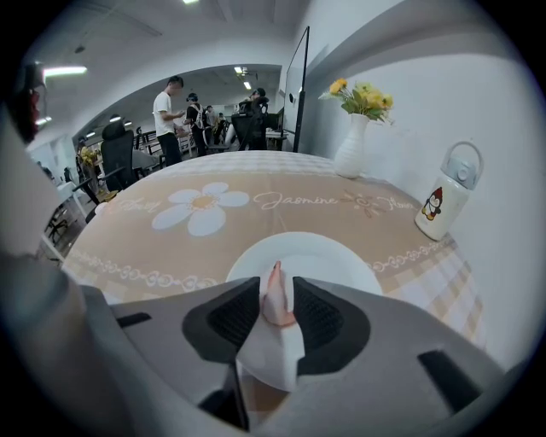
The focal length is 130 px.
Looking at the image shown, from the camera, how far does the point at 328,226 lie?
199mm

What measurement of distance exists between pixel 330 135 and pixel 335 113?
19.5cm

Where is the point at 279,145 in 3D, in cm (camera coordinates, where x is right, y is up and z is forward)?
(7.7, 96.2, 163.5)

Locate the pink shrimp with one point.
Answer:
[275,306]

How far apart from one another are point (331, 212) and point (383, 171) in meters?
0.55

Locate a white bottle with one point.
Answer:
(446,195)

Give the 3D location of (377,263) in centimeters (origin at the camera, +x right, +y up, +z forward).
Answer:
(14.2, -6.5, 14.2)

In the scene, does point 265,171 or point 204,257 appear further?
point 265,171

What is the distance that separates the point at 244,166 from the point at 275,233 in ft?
1.09

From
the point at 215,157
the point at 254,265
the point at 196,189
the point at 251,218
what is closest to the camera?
the point at 254,265

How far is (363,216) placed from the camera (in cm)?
22.7

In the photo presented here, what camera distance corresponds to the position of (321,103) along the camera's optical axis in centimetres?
108.3

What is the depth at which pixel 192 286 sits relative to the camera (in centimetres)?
11.1

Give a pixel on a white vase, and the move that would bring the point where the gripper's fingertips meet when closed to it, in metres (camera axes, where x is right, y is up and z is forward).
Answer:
(351,146), offset (0.254, 0.273, 0.236)

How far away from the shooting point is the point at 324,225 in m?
0.20

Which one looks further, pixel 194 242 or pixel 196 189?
pixel 196 189

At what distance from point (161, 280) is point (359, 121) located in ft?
1.84

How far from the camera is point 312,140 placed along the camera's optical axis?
1.42 m

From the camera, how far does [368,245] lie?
6.61 inches

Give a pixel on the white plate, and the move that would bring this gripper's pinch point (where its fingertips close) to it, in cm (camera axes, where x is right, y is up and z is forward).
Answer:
[328, 253], offset (7.5, 0.6, 4.2)

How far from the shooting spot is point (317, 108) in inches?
46.49
